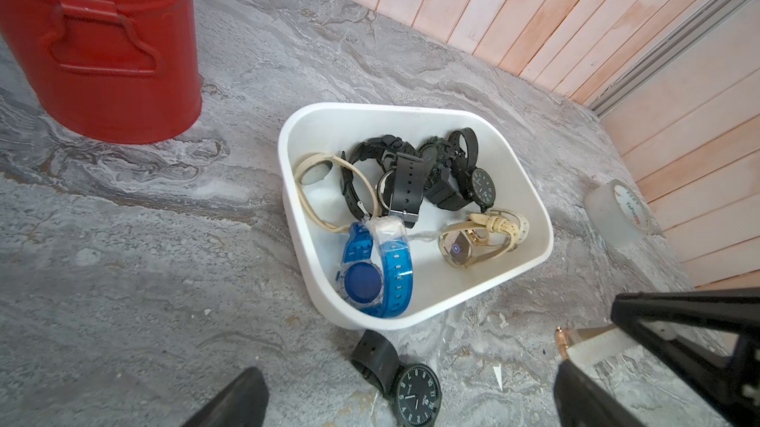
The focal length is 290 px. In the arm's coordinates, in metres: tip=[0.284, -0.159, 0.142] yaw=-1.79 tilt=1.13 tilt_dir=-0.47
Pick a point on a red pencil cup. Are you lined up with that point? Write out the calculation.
Red pencil cup: at (103, 48)
Where the gripper would land if lowered straight down: (318, 401)
Gap right in the picture ≈ -0.153 m
Gap up in the picture ≈ 0.138 m
Picture right, in the arm's axes = (cos(yaw), sin(yaw)) = (cos(-1.79), sin(-1.79)) = (-0.217, -0.976)
Picture up, in the arm's axes = (-sin(yaw), cos(yaw)) = (0.976, -0.217)
Move = gap right × picture right + gap up × picture up = -0.153 × (-0.217, -0.976) + 0.138 × (0.976, -0.217) = (0.168, 0.119) m
New position = tip + move = (0.284, -0.159) + (0.168, 0.119) = (0.452, -0.040) m
Length of the move = √(0.168² + 0.119²) = 0.206 m
Lined up (within 0.02 m)? 0.206 ≥ 0.02, so no
